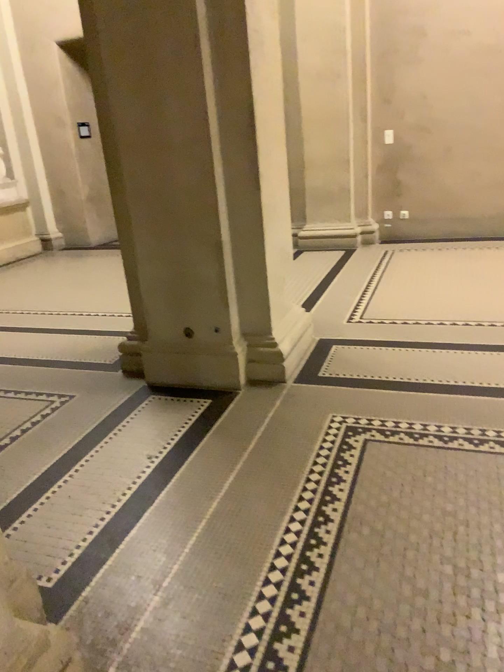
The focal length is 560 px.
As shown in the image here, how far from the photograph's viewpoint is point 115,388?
3.33 metres

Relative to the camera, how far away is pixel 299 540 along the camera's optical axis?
1.94m

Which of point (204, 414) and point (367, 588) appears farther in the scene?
point (204, 414)

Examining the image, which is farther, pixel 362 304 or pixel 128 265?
pixel 362 304

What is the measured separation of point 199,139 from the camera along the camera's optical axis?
2.78 m

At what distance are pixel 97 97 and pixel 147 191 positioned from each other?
69 centimetres

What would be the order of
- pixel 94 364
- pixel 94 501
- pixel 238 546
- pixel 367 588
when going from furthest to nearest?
pixel 94 364 > pixel 94 501 > pixel 238 546 > pixel 367 588

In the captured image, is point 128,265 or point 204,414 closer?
point 204,414

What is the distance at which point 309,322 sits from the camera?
371cm

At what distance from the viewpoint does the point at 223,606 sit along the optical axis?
5.58 ft

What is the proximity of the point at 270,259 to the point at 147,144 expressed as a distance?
90 cm

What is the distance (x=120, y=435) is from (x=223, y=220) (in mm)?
1232

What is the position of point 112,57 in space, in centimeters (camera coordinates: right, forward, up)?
(-71, 285, 139)

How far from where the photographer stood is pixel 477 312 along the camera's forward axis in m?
3.93

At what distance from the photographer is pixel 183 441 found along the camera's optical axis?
2.64 metres

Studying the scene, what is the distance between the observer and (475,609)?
5.32 feet

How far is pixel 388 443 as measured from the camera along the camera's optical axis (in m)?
2.47

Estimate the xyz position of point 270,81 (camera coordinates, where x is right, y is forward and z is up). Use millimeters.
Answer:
(106, 3004, 1336)

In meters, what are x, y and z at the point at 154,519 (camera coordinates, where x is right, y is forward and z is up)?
(-0.37, 2.12, -0.73)

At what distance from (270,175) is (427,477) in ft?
5.77

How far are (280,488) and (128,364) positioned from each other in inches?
62.2

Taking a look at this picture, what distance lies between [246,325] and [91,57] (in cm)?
170

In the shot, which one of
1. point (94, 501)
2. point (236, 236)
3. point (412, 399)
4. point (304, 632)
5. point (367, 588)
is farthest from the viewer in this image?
point (236, 236)
